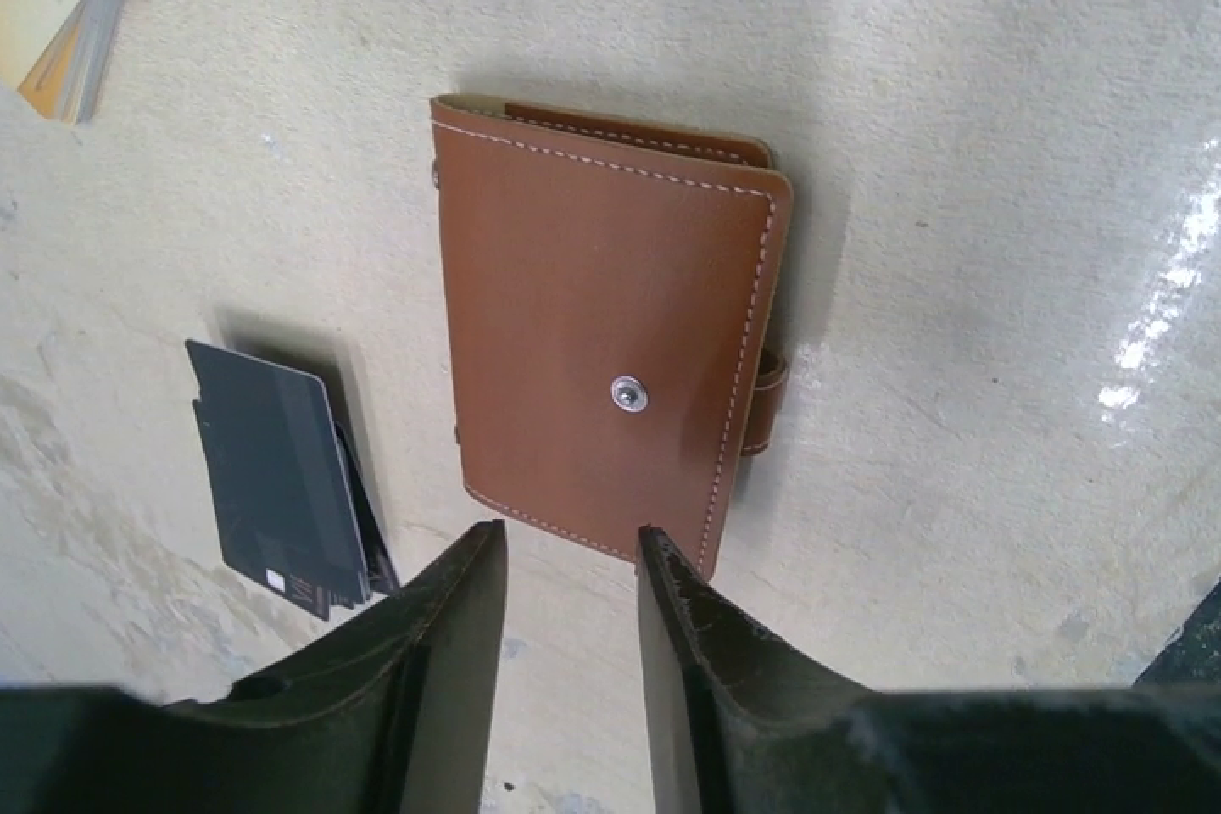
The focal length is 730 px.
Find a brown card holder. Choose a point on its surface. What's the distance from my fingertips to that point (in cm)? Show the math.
Where the fingertips would meet: pixel (568, 533), depth ≈ 14.8 cm
Brown card holder: pixel (614, 219), depth ≈ 14.2 cm
Forward = object depth - fingertip depth = 14.2 - 14.8 = -0.6 cm
Right of the fingertips ≈ 0.9 cm
Down from the fingertips ≈ -6.2 cm
Straight-line distance = √(forward² + right² + down²) = √((-0.6)² + 0.9² + (-6.2)²) = 6.3 cm
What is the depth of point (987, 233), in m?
0.135
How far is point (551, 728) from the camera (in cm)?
30.1
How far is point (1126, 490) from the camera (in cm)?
15.2
